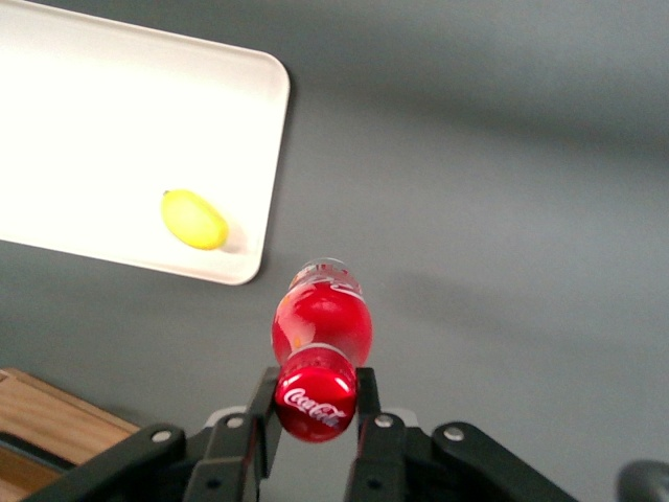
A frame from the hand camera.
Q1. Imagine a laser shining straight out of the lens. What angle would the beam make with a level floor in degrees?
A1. Approximately 78 deg.

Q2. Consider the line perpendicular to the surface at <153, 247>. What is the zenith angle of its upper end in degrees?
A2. Approximately 1 deg.

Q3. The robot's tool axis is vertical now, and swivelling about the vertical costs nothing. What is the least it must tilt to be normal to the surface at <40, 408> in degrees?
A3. Approximately 90 deg.

